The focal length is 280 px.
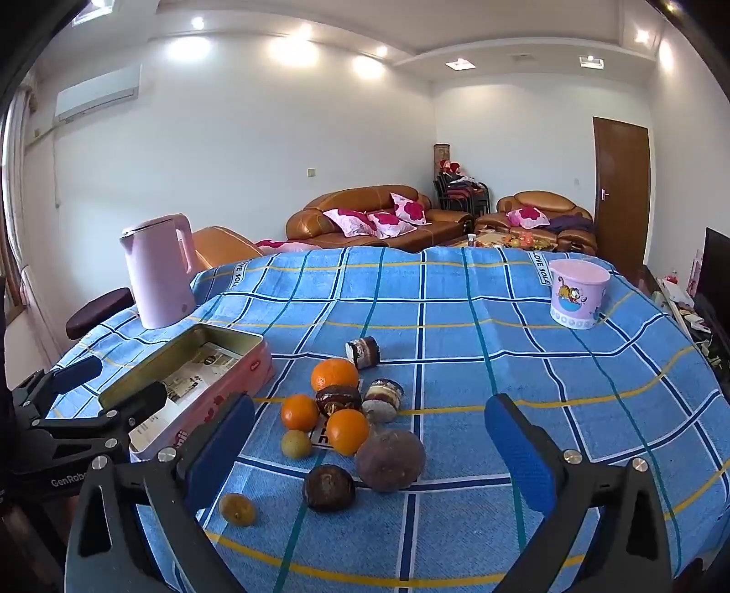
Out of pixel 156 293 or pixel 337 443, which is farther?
pixel 156 293

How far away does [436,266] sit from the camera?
48.3 cm

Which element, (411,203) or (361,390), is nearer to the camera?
(361,390)

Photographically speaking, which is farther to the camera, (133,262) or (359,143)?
(359,143)

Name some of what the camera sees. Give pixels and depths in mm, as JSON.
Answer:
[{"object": "dark round fruit", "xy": [328, 487], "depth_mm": 165}, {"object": "pink metal tin", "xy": [205, 401], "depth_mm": 223}, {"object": "pink cartoon cup", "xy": [576, 294], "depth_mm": 315}, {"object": "large purple passion fruit", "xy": [390, 460], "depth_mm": 164}, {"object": "pink kettle", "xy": [158, 271], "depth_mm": 428}]

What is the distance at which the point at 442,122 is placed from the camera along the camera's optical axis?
371.9 cm

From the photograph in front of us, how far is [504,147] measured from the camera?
3259mm

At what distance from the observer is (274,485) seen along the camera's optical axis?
7.27 inches

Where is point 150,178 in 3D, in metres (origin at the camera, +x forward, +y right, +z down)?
(1.542, -1.757, -1.095)

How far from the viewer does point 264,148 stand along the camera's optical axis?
219.4 centimetres

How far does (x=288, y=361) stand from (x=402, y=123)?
413.0cm

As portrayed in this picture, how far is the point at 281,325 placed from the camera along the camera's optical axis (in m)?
0.426

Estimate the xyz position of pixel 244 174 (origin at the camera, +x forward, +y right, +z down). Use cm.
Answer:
(215.2, -113.4, -128.0)

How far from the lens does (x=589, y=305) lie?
0.310 meters

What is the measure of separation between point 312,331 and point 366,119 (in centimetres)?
350.4

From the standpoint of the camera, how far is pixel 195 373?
1.057 feet

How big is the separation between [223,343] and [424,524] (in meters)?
0.335

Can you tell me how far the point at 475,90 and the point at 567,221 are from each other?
2559 mm
